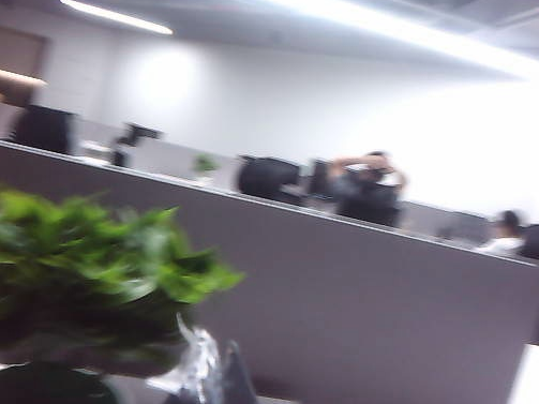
Relative to the hand, does the leafy potted plant at pixel [75, 274] fall on the left or right? Reply in plain English.

Relative to the gripper, the leafy potted plant at pixel [75, 274] is on the left.

What forward advance puts the fingertips level with the leafy potted plant at pixel [75, 274]? Reply in plain English.

In the pointing direction, the distance still to close between the jaws and the leafy potted plant at pixel [75, 274] is 225 mm.

